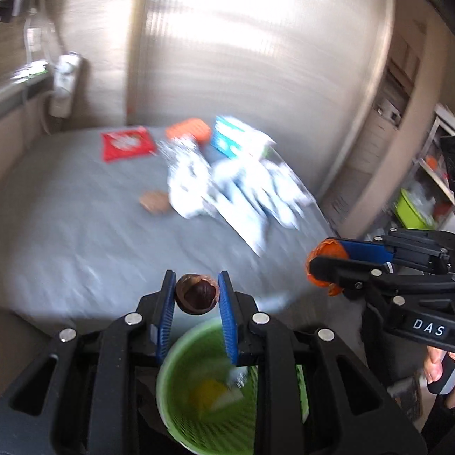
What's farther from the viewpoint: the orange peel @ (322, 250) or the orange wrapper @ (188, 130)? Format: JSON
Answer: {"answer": "orange wrapper"}
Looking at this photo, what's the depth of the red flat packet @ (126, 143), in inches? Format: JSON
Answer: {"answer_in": 14.2}
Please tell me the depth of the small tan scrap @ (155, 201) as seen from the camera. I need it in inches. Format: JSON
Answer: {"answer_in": 9.8}
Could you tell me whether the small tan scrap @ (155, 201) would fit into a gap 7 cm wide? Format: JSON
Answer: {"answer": true}
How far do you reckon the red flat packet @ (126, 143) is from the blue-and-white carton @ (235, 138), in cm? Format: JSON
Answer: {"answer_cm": 19.6}
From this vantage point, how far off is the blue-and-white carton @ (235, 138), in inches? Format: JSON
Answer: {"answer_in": 14.1}
